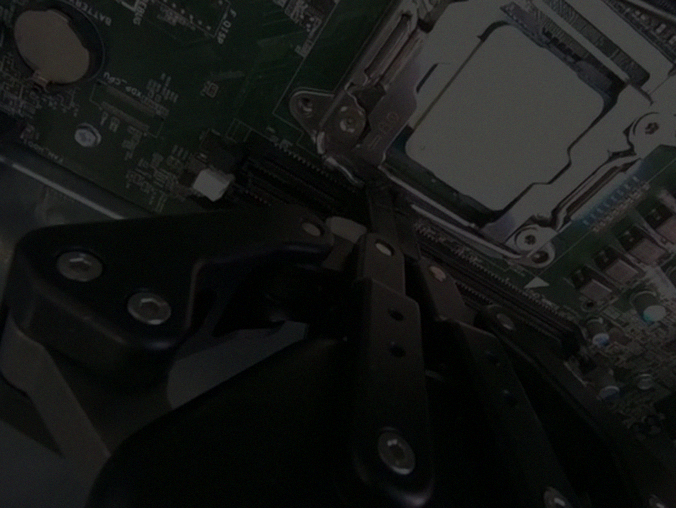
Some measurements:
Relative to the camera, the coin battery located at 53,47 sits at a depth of 12.9 cm.
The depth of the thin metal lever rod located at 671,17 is 11.8 cm.
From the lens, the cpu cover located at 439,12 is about 11.8 cm away.
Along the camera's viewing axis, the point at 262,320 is 10.8 cm out.
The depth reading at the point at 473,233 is 15.8 cm.
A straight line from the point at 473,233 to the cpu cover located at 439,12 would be 6.9 cm long.
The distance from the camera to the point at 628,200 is 15.0 cm.
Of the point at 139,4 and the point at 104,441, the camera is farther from the point at 139,4.
